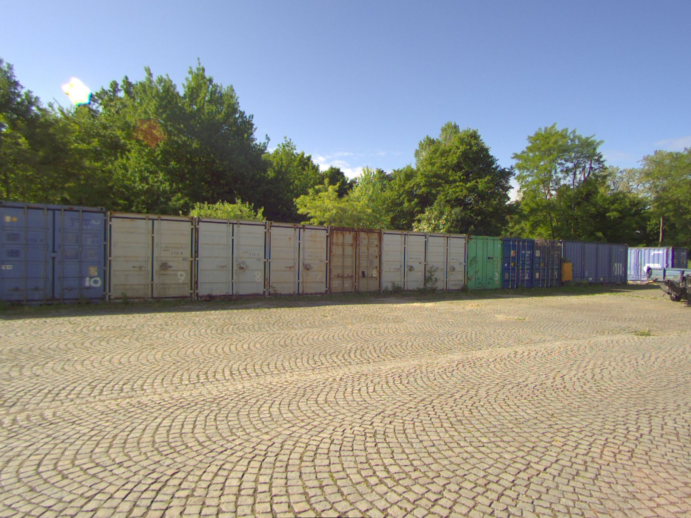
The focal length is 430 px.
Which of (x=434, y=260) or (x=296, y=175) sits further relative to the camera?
(x=296, y=175)

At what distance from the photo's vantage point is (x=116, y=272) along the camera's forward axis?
476 inches

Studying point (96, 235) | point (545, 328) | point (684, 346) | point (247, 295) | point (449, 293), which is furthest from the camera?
point (449, 293)

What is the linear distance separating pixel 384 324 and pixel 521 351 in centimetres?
306

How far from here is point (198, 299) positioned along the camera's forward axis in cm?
1334

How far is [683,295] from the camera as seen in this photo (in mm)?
19366

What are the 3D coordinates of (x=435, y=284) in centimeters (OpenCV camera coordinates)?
(396, 108, 1886)

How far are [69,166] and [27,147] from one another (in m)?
2.51

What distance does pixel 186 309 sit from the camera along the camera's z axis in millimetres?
10971

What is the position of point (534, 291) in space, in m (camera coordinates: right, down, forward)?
(8.82, 1.45, 20.23)

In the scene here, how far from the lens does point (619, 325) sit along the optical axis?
11190 mm

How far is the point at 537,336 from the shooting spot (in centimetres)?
910

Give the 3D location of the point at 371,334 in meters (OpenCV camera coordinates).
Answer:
(0.52, 1.48, 8.61)

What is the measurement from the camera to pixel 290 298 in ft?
47.5

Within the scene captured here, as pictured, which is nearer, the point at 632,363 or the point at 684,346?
the point at 632,363

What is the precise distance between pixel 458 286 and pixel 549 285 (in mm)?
6647

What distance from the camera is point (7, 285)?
10.7m

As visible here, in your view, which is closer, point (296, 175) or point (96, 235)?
point (96, 235)

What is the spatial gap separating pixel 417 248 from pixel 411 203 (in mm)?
28257

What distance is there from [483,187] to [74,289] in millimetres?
35368

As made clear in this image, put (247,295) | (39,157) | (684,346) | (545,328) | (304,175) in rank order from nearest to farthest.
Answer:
(684,346), (545,328), (247,295), (39,157), (304,175)

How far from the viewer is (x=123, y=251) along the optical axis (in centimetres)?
1216

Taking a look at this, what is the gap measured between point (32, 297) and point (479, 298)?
14.3 m
